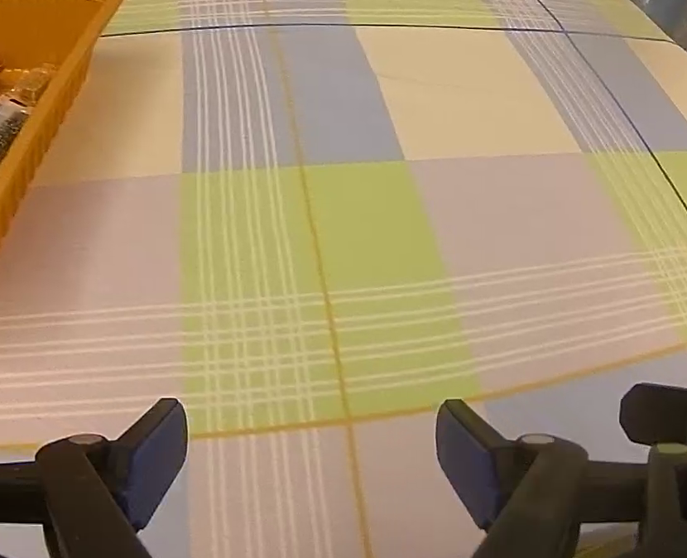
Depth to pixel 257,11, please. Answer in cm.
Answer: 50.0 cm
From pixel 560,134, how far is pixel 101,270 in cm?
Answer: 34.7 cm
From the camera, how far is pixel 139,326 in cm?
Answer: 30.6 cm
What distance separates pixel 378,295 from the camera in cm?
Answer: 33.9 cm
Depth of pixel 398,79 from the viewer in cm?
Answer: 46.3 cm
Does pixel 649,363 lie farther from the camera than pixel 560,134? Return a boolean.
Answer: False
How far from the camera would you say pixel 101,270 is in cm?
Answer: 32.3 cm
